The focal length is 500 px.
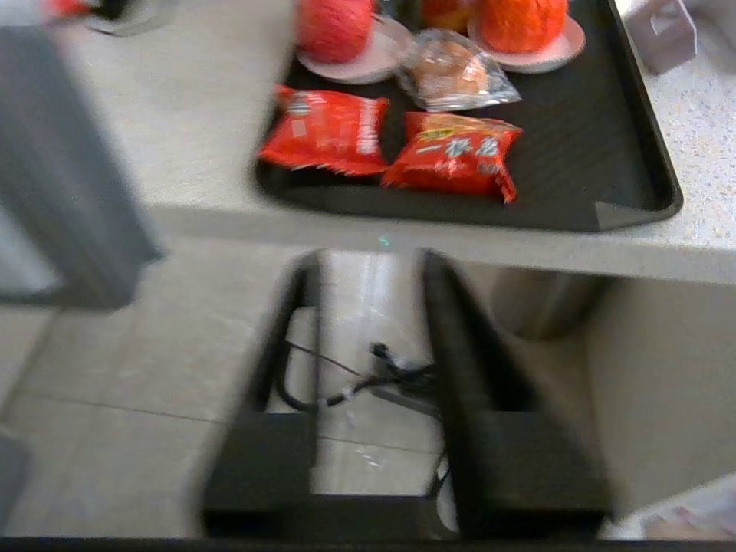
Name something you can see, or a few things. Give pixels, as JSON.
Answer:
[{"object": "black tray", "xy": [606, 169]}, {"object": "clear-wrapped bun", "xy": [452, 73]}, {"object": "red ball", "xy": [333, 26]}]

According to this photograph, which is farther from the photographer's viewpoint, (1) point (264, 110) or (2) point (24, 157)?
(1) point (264, 110)

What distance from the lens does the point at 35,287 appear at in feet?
1.10

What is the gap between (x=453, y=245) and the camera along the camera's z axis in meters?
0.37

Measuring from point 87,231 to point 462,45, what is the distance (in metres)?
0.34

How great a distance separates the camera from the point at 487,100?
16.65 inches

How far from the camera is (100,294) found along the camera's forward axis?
1.161 feet

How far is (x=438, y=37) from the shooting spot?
0.45 m

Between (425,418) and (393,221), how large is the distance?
978 mm

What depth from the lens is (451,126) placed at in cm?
35.9

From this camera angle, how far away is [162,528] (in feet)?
3.43

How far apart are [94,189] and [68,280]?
7.1 cm

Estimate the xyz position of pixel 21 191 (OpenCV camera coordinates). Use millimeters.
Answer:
(-207, -51, 282)

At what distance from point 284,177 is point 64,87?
0.16m

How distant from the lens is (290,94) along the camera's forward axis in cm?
41.6

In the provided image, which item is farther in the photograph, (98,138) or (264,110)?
(264,110)

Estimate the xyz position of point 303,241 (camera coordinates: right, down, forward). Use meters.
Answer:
(-0.051, -0.027, 0.387)
